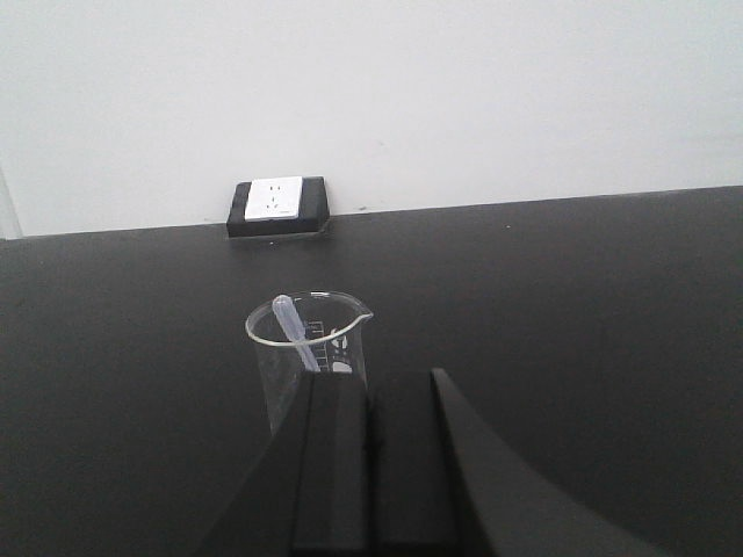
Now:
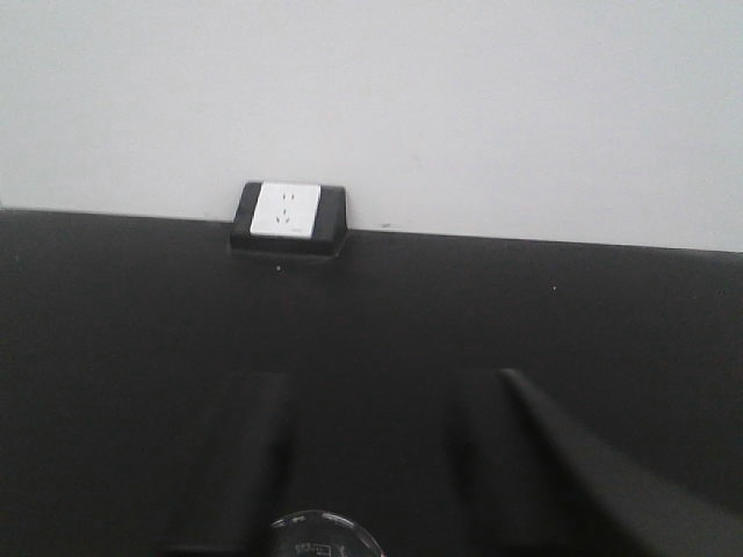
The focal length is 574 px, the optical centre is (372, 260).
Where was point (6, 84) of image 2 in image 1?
[26, 121]
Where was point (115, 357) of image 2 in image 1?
[135, 305]
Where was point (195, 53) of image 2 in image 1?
[187, 75]
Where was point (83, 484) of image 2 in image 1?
[117, 370]
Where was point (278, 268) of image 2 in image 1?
[270, 243]
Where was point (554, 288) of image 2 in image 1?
[509, 227]
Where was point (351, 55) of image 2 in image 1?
[317, 60]
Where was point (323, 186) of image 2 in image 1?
[304, 177]
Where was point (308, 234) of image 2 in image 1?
[295, 214]
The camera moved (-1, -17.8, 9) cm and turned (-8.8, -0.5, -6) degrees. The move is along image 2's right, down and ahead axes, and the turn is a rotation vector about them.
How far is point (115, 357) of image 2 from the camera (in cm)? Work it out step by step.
Match in image 1: (135, 305)
Lens distortion: small
Corrected for the turn = (135, 305) rotated by (8.8, 0.5, 6) degrees = (141, 192)
Disparity in y = 192 - 357 = -165 px
Pixels from centre = 192 - 260 = -68 px
Depth = (focal length · move down - pixels from centre · move ahead) / disparity = (574 · (-17.8) - (-68) · 9) / (-165) = (-10217.2 - (-612)) / (-165) = -9605.2 / (-165) = 58.2 cm
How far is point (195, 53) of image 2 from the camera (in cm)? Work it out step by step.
Match in image 1: (187, 75)
Lens distortion: small
Corrected for the turn = (187, 75) rotated by (8.8, 0.5, 6) degrees = (207, -47)
Disparity in y = -47 - 53 = -100 px
Pixels from centre = -47 - 260 = -307 px
Depth = (focal length · move down - pixels from centre · move ahead) / disparity = (574 · (-17.8) - (-307) · 9) / (-100) = (-10217.2 - (-2763)) / (-100) = -7454.2 / (-100) = 74.5 cm
